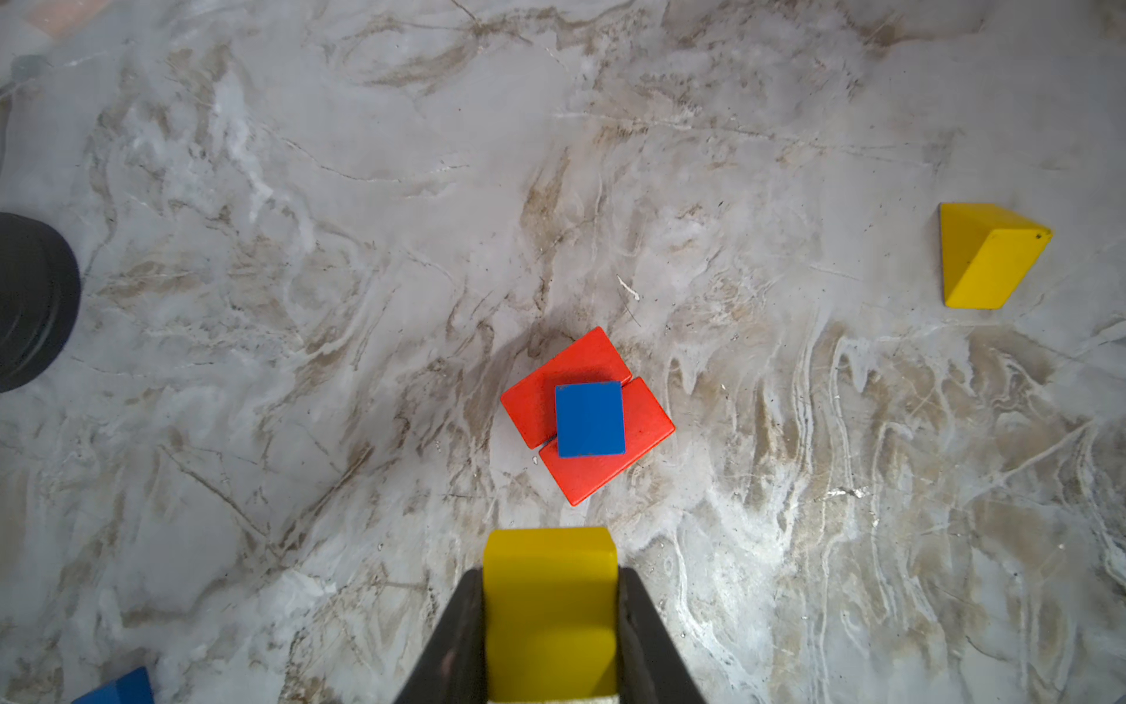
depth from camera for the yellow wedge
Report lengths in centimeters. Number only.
20.7

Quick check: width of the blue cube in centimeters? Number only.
2.9

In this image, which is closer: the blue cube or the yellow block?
yellow block

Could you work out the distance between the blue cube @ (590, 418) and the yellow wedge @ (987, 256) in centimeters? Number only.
22.6

